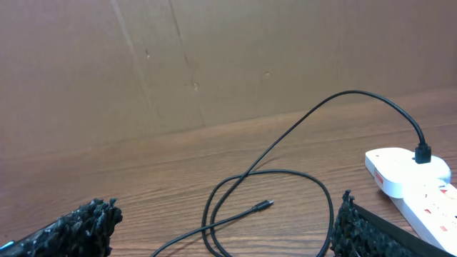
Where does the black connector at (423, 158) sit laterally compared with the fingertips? 22.2 cm right.
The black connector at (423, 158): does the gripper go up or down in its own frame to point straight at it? Down.
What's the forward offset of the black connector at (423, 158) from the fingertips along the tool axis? 15.3 cm.
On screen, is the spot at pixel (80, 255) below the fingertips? Yes.
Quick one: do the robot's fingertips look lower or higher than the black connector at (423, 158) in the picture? Lower.
